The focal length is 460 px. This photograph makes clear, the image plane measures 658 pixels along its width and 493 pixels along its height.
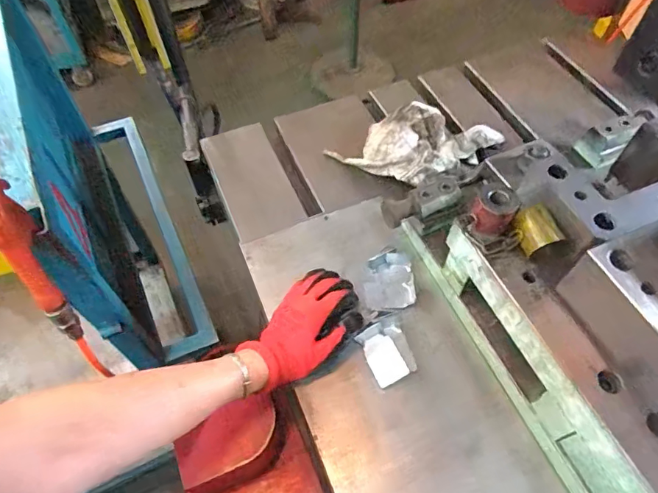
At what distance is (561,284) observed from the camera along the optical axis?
0.45m

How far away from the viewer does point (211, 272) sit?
198.3cm

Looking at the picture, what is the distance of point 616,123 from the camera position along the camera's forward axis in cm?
64.8

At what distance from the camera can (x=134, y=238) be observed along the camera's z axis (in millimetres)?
1478

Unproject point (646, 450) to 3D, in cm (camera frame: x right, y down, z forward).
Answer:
(26.7, 17.2, 38.9)

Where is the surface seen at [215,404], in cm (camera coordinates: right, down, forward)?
(-11.1, 15.4, 45.1)

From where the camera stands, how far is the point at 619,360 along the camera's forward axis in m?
0.41

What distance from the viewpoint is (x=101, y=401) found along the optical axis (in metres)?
0.37

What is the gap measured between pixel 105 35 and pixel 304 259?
2261 millimetres

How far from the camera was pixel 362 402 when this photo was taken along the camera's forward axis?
1.725ft

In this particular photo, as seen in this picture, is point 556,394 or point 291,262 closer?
point 556,394

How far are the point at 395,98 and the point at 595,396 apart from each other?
0.59 metres

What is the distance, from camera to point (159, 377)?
426 millimetres

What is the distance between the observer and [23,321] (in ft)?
2.80

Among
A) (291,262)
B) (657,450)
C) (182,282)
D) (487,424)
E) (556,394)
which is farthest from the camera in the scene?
(182,282)

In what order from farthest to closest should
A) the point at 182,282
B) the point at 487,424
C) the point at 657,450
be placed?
the point at 182,282
the point at 487,424
the point at 657,450

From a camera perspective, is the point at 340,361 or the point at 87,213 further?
the point at 87,213

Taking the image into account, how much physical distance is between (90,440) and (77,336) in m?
0.19

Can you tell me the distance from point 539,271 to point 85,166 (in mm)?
1042

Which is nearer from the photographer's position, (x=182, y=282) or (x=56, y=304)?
(x=56, y=304)

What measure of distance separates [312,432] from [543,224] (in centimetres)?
32.6

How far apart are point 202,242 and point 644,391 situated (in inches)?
69.25

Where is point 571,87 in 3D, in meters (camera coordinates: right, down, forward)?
(0.409, -0.269, 0.780)
